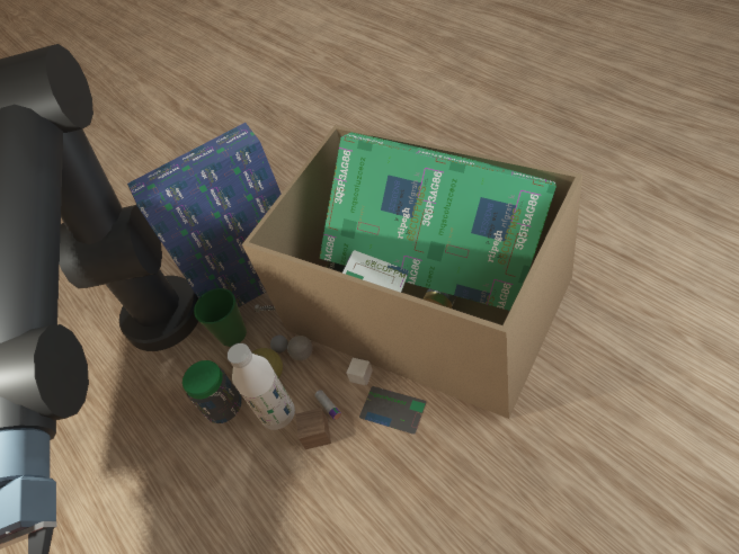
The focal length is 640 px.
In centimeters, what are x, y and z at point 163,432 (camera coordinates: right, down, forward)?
(-31.9, 24.2, 96.7)

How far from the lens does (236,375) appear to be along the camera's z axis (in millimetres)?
837

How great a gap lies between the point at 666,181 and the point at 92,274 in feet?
3.056

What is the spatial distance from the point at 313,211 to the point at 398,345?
266mm

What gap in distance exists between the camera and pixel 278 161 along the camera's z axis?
1.313m

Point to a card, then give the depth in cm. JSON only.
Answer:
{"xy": [393, 410], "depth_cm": 92.3}

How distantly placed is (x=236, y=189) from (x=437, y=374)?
394 millimetres

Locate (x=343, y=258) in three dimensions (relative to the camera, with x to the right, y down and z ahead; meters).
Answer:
(-0.040, -0.028, 0.942)

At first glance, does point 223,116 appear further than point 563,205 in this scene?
Yes

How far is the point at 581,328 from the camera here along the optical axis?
37.49 inches

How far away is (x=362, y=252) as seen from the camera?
93.2 cm

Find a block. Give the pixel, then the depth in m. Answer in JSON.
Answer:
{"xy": [359, 372], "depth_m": 0.941}

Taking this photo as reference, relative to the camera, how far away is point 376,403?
0.934 meters

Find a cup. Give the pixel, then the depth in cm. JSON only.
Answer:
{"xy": [215, 310], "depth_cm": 104.0}

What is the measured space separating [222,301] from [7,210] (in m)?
0.378

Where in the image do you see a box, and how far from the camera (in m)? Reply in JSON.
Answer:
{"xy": [211, 211], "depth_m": 0.929}

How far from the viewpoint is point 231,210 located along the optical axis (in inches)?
37.28

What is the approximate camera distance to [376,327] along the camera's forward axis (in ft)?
2.844

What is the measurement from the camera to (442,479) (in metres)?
0.851

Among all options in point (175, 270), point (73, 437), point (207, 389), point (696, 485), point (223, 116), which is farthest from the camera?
point (223, 116)

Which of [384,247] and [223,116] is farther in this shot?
[223,116]
